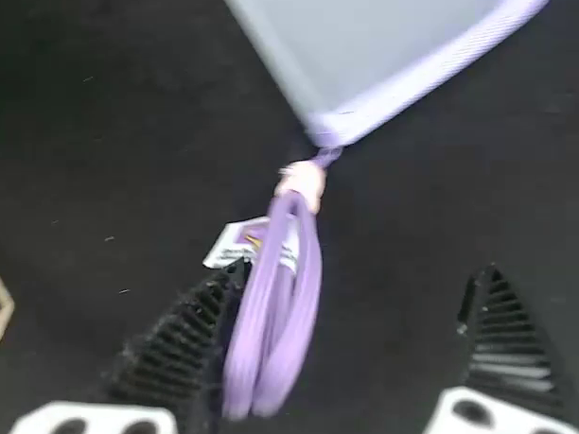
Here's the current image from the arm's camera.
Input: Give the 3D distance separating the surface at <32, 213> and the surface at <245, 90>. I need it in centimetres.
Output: 13.1
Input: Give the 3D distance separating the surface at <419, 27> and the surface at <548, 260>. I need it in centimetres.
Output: 17.0
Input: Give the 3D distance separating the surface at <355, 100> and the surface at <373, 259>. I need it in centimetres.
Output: 9.6
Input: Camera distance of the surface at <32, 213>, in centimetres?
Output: 22.8
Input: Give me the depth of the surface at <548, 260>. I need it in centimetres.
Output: 27.7
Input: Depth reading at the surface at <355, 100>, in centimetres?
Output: 22.7
